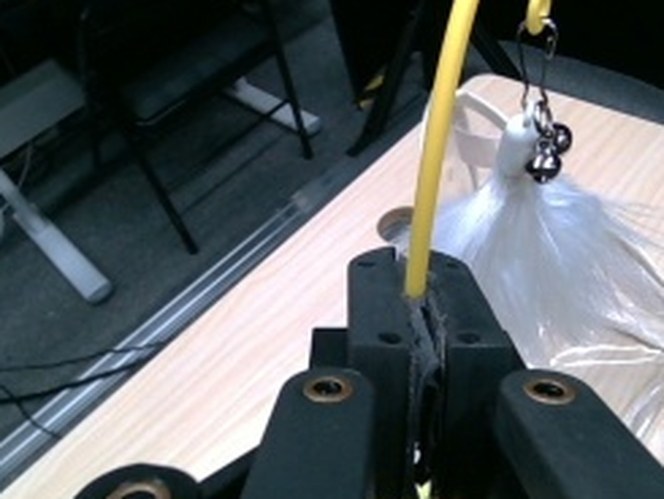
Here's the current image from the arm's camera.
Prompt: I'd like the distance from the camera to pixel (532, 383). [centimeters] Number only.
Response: 7.4

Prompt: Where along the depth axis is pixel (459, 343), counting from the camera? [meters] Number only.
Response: 0.081

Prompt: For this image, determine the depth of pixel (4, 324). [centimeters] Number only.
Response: 152.3

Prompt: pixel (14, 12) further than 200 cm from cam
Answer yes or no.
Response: no

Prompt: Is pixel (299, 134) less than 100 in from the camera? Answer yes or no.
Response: yes

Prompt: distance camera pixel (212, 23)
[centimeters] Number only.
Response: 137.9

